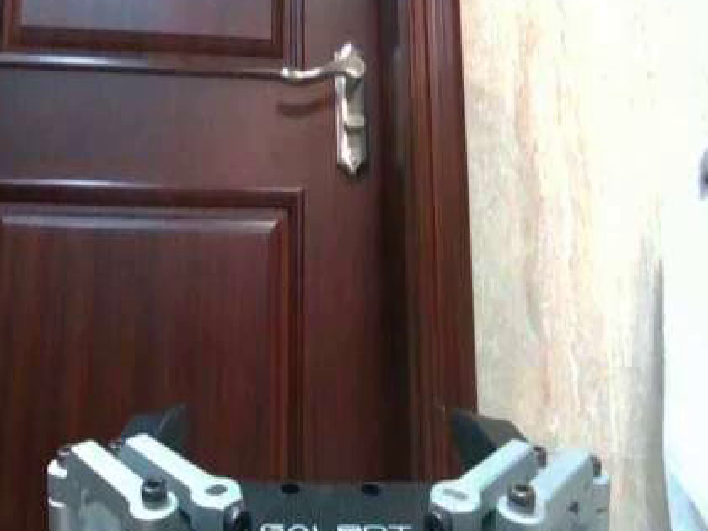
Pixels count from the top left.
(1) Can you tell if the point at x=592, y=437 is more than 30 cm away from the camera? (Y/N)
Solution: Y
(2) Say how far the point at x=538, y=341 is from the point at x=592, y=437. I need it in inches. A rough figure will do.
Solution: 4 in
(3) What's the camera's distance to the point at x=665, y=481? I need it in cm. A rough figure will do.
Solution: 70 cm
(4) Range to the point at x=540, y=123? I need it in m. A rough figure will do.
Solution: 0.73 m
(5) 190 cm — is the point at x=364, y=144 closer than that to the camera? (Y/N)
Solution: Y
